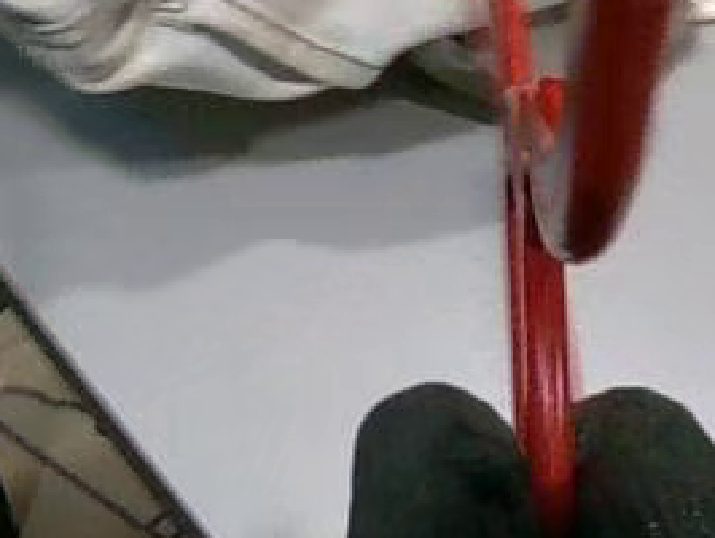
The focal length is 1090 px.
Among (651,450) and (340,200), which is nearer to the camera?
(651,450)

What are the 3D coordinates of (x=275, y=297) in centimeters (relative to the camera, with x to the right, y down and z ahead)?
(-2.5, 1.0, 35.3)

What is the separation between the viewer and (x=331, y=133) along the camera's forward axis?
43.1 cm

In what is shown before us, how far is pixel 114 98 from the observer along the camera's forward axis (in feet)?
1.465

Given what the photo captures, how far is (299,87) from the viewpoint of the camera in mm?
381

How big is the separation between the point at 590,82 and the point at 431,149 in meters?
0.368

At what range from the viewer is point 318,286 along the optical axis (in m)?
0.359

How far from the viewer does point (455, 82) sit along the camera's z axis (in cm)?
44.8

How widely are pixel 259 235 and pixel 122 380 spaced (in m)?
0.078

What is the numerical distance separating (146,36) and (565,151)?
311 mm

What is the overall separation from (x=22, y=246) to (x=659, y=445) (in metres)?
0.322

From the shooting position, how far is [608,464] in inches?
3.12

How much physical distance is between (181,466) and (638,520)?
0.239m

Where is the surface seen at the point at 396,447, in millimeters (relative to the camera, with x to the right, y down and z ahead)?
(3, 13, 79)

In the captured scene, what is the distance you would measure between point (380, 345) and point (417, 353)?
0.47 inches

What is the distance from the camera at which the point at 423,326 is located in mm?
344

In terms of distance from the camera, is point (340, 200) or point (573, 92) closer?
point (573, 92)

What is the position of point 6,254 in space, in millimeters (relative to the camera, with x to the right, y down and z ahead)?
(-113, -4, 371)

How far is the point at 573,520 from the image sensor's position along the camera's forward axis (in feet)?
0.259

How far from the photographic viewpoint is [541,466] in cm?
8.3
